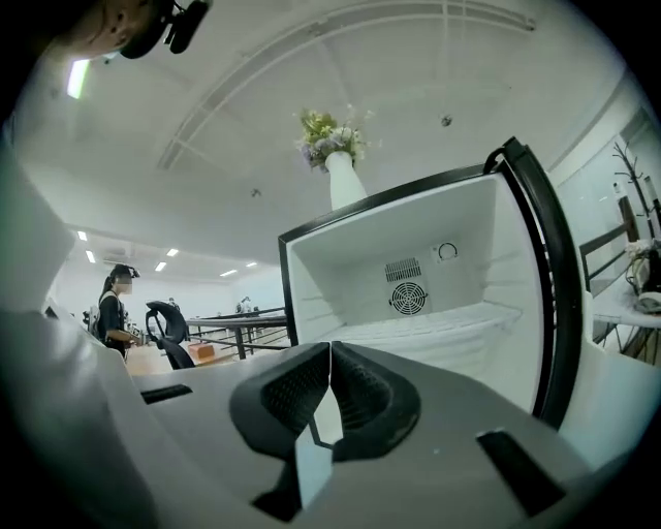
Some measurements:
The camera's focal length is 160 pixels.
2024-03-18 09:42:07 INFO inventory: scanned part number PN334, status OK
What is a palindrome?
A palindrome is a word or phrase that reads the same forwards and backwards, such as "level".

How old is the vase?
Can't tell from the photo.

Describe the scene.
A fisheye view from a gripper with black jaws shows a bright white room. Ahead is an open, white-lined box with a black frame and vents at the back, and a white vase of flowers stands on top. A person wearing dark clothes and headgear is in the background on the left.

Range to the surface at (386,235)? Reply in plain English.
Depth: 29.0cm.

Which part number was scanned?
The part number scanned was PN334.

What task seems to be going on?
The gripper seems to be working at an open, fridge-like box, perhaps to open or close it or to put something in or take something out.

